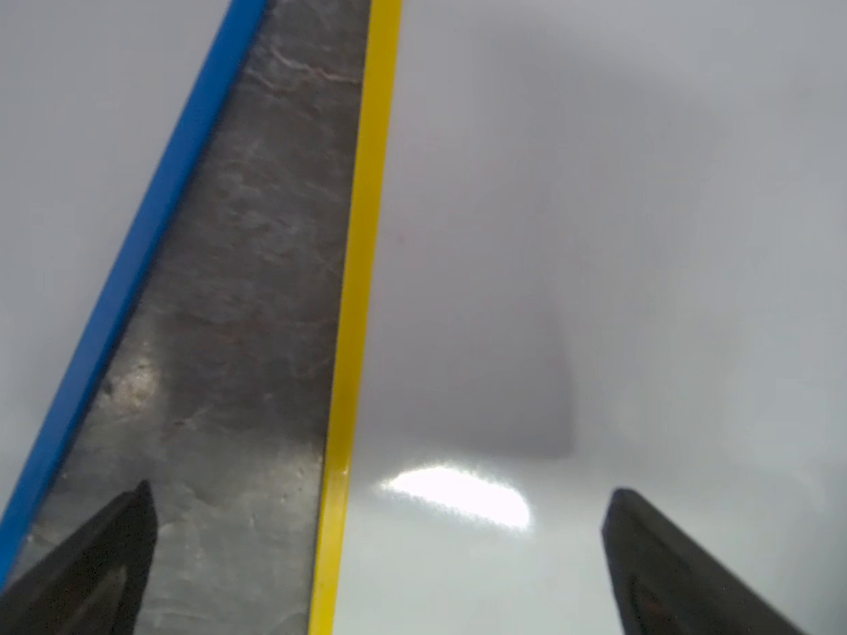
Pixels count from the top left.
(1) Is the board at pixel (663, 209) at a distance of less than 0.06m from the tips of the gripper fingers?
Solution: No.
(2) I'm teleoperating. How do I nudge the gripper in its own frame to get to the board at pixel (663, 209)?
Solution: Right by 0.066m; up by 0.050m; forward by 0.034m.
